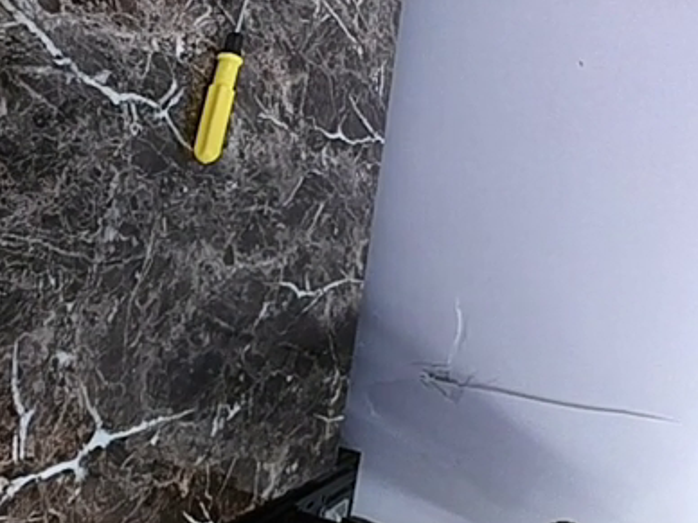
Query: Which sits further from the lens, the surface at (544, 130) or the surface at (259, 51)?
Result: surface at (544, 130)
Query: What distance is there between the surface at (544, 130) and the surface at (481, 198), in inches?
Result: 4.8
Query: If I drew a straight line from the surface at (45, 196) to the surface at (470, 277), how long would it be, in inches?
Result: 22.2
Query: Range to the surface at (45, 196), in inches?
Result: 12.2
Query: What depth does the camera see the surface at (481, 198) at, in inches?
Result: 30.5
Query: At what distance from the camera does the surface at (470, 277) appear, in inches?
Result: 30.4
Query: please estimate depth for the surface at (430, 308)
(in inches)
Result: 31.1
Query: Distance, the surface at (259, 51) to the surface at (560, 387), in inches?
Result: 20.4
